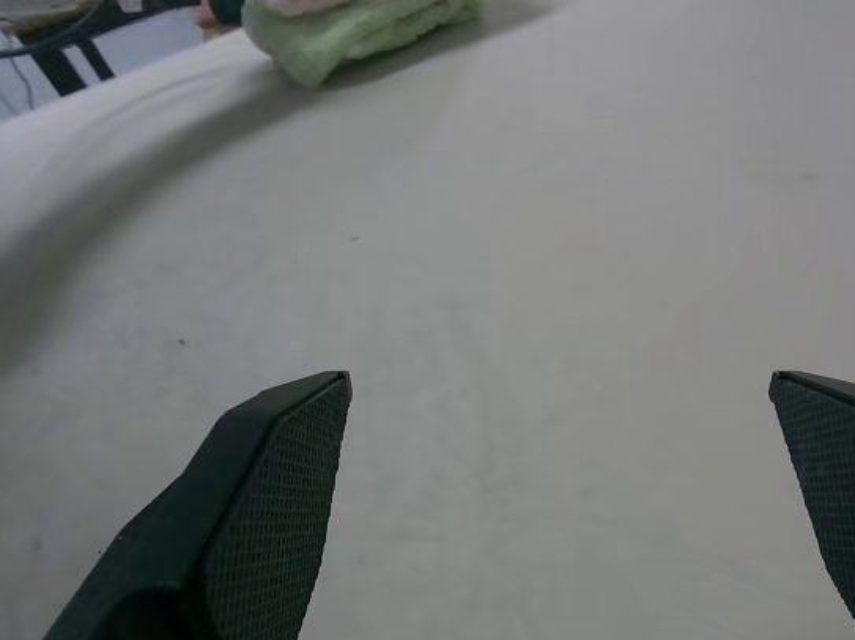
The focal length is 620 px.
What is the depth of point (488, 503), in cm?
19.1
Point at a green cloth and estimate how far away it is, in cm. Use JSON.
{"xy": [309, 44], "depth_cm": 44.8}
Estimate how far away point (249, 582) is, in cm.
6.4
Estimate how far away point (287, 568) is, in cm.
7.3
